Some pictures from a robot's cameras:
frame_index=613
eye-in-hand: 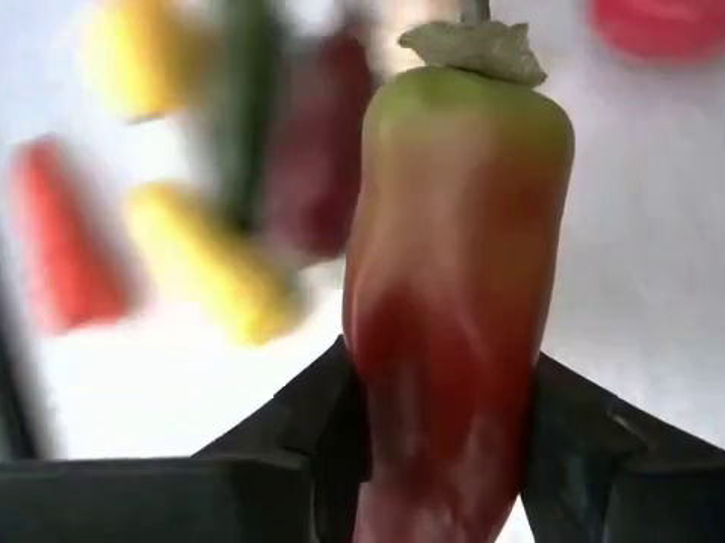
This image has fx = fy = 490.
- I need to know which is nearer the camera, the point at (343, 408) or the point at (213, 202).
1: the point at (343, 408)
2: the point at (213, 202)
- 1
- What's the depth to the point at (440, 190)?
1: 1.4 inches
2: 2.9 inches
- 2
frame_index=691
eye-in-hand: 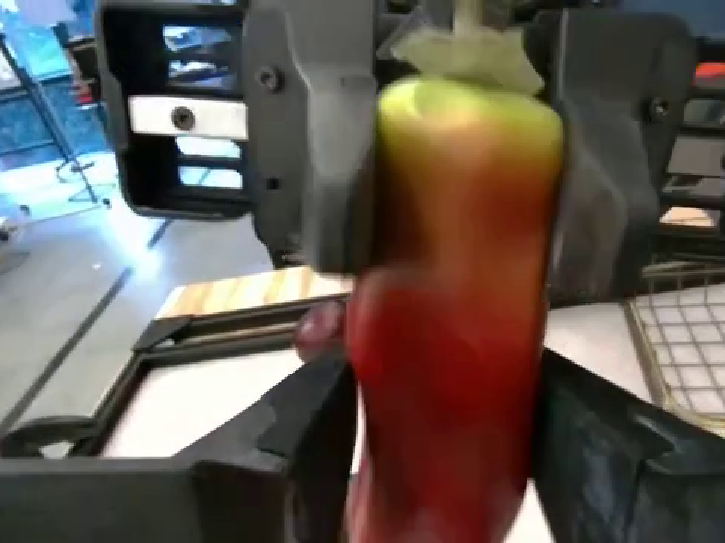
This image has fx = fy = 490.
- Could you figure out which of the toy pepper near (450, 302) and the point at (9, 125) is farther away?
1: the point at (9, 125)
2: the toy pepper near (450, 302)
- 1
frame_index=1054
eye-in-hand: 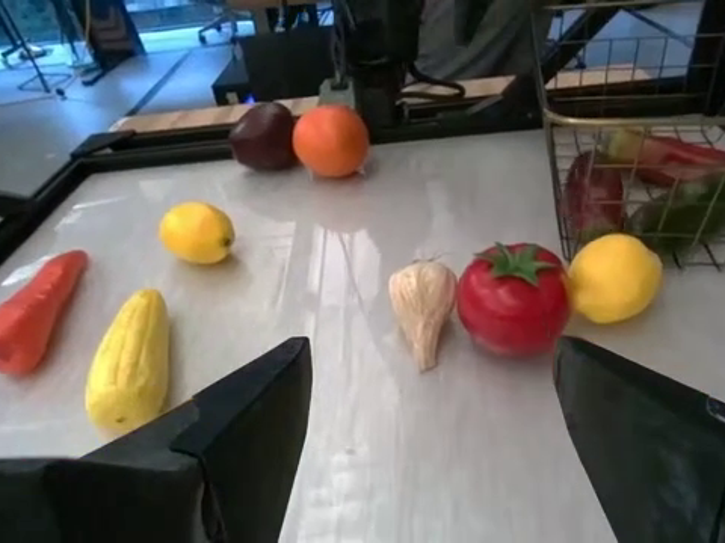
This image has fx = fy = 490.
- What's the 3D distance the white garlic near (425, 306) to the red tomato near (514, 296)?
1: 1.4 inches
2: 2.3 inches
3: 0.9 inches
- 2
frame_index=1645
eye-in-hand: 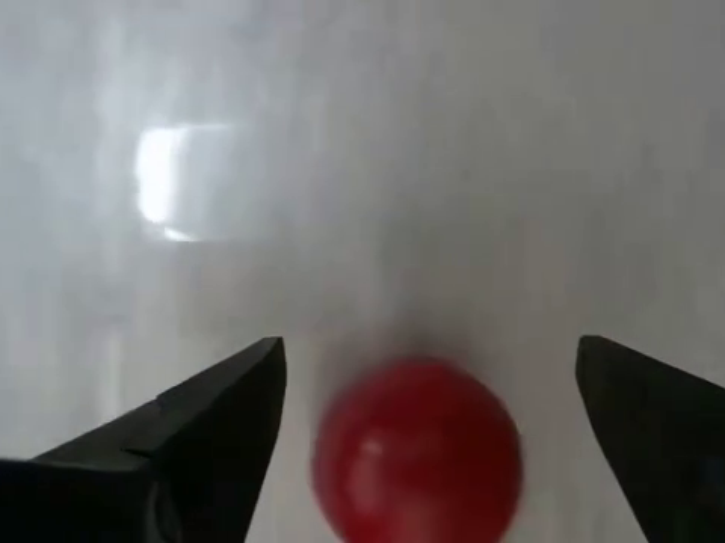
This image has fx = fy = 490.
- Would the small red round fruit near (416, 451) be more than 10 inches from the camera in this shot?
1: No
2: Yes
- 1
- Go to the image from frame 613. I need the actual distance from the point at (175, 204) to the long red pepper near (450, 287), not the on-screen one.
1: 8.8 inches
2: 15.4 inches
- 1
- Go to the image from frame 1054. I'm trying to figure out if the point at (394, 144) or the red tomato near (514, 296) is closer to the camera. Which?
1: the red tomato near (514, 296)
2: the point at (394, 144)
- 1
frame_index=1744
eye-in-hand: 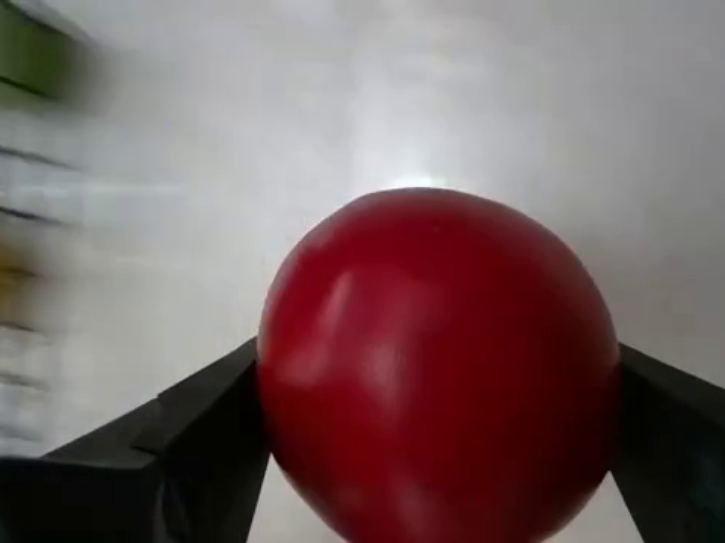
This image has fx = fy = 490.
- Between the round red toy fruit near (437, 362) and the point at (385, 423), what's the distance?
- 0.4 inches
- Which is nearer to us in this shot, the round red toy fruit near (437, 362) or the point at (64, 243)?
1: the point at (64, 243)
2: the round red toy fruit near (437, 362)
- 2
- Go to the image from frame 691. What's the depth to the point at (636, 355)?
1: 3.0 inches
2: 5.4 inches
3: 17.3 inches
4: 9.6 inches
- 3
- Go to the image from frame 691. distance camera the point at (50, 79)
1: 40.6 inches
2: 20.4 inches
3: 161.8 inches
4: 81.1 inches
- 3
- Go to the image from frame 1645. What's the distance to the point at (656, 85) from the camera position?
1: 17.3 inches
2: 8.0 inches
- 2
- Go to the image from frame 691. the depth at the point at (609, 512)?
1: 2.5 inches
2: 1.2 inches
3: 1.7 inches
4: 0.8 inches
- 1
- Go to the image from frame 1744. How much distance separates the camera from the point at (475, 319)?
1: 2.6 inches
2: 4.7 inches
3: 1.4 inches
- 1
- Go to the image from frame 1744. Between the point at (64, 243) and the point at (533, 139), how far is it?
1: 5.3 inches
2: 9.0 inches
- 2
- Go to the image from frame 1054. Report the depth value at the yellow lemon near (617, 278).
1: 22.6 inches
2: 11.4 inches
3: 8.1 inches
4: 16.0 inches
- 2
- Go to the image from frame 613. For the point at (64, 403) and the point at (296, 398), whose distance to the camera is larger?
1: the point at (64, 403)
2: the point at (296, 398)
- 1
